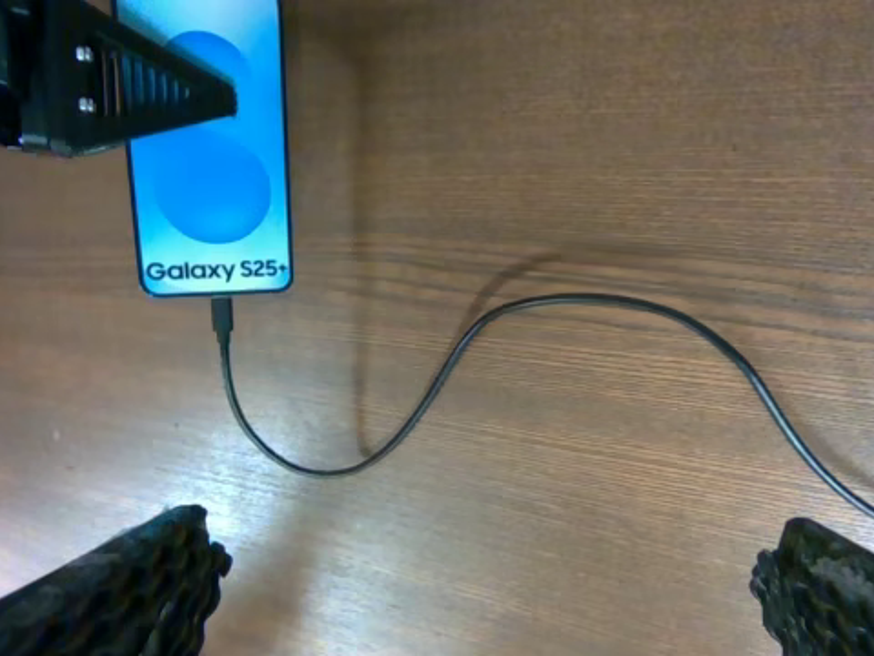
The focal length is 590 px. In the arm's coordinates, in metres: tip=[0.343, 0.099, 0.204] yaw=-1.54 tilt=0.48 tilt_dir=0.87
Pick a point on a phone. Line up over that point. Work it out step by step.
Phone: at (208, 166)
Going straight down, the gripper lands at: (657, 351)
Gap right in the picture: about -0.218 m
Gap up in the picture: about 0.092 m
Picture right, in the arm's axes = (cos(yaw), sin(yaw)) = (cos(-1.54), sin(-1.54)) = (0.031, -1.000)
Picture up, in the arm's axes = (-sin(yaw), cos(yaw)) = (1.000, 0.031)
Move = gap right * picture right + gap up * picture up = -0.218 * (0.031, -1.000) + 0.092 * (1.000, 0.031) = (0.085, 0.221) m
New position = tip + move = (0.343, 0.099) + (0.085, 0.221) = (0.428, 0.320) m
Distance to move = sqrt(0.085^2 + 0.221^2) = 0.237 m
Lined up already (within 0.02 m)? 0.237 >= 0.02, so no
